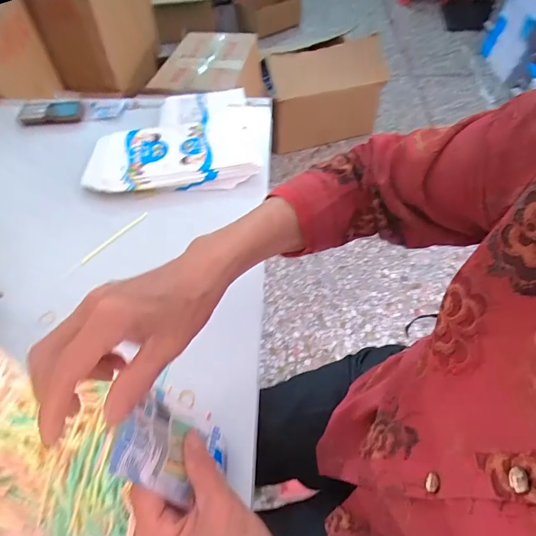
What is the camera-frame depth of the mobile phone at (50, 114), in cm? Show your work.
Edge pixels: (17, 115), (84, 110)
True span parallel to the image plane ≈ 13.8 cm
Apparent span = √((84 - 17)² + (115 - 110)²) = 67 px
Focal length ≈ 360 px
Depth = focal length × true span / apparent span = 360 × 13.8 / 67 = 74.1 cm
